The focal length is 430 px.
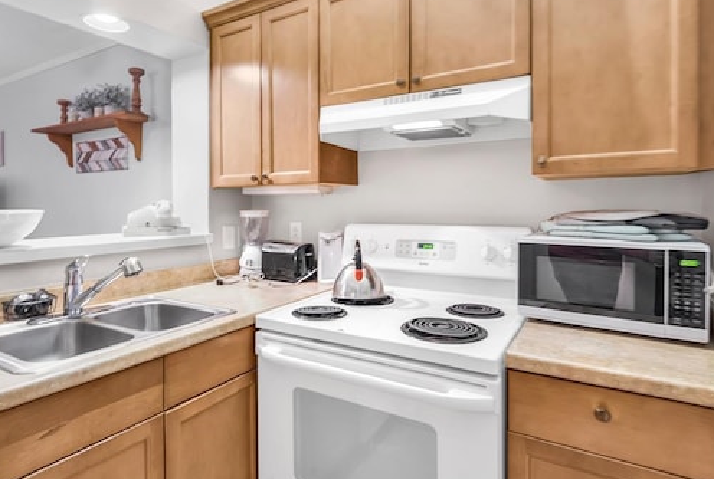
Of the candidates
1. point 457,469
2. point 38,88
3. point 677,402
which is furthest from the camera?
point 38,88

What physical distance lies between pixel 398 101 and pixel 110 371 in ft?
4.21

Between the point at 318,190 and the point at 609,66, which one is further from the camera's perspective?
the point at 318,190

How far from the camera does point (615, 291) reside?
1306 mm

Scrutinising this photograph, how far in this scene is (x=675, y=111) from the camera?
48.7 inches

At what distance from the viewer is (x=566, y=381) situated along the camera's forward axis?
1.10 metres

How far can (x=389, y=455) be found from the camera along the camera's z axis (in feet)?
4.35

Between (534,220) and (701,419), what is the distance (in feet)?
2.89

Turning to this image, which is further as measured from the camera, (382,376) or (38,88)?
(38,88)

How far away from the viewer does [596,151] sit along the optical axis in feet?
4.41

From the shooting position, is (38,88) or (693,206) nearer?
(693,206)

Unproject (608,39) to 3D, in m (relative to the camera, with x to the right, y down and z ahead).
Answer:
(0.75, -0.60, 1.30)

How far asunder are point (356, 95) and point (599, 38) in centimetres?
84

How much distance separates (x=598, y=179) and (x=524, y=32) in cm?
60

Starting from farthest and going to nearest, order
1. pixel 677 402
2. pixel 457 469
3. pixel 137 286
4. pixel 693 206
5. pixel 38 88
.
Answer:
pixel 38 88 → pixel 137 286 → pixel 693 206 → pixel 457 469 → pixel 677 402

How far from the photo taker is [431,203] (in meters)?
1.93

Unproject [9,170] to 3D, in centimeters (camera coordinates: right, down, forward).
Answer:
(-340, -68, 395)

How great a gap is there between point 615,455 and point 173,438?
1158 millimetres

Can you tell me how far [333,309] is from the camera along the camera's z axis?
5.11ft

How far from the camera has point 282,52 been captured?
1878 millimetres

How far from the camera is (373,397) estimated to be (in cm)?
129

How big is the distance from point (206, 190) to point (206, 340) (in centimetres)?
104

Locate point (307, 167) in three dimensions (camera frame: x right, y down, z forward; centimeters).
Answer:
(-22, -32, 186)
